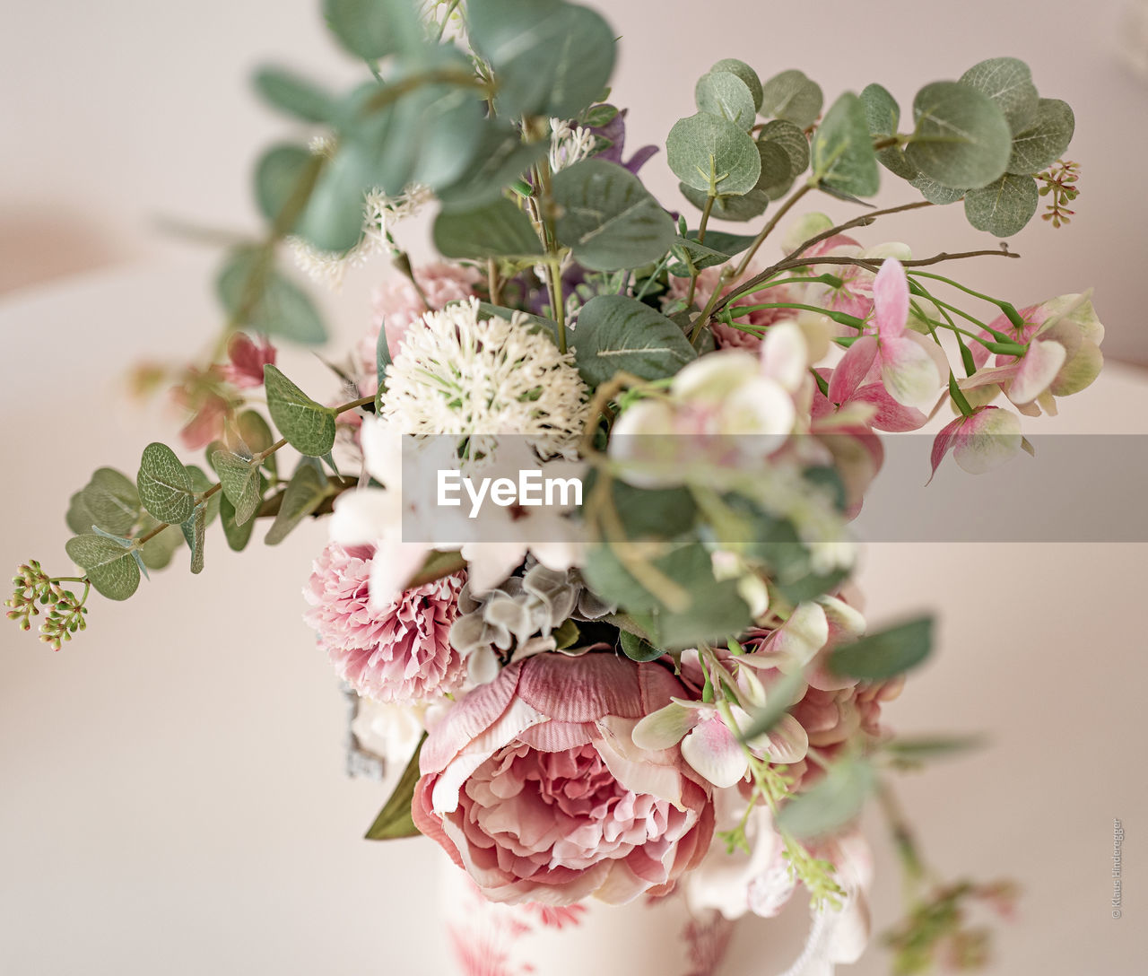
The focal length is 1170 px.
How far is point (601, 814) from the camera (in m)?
0.522
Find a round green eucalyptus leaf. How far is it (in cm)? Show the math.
Pixel: (609, 216)
Opposite edges: (556, 175), (661, 255)
Size in the image = √((661 − 556)² + (255 − 175)²) = 132 px
True size ≈ 4.6 cm
Depth = focal length × true size ÷ size in the image = 1170 × 4.6 ÷ 132 = 40.8 cm
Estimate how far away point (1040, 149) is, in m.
0.491
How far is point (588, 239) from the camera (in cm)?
40.7
